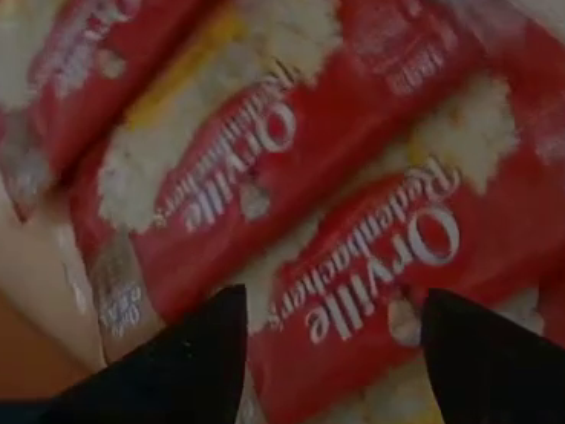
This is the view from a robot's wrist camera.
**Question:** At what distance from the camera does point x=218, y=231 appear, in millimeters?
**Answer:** Roughly 176 mm from the viewpoint.

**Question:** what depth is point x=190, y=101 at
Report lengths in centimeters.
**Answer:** Roughly 19.3 cm from the viewpoint.

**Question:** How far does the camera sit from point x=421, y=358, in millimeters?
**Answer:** Roughly 155 mm.

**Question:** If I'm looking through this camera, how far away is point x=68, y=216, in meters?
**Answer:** Estimated at 0.241 m.

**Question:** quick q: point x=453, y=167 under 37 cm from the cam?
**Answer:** yes

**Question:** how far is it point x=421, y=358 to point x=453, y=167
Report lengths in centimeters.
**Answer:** 6.1 cm

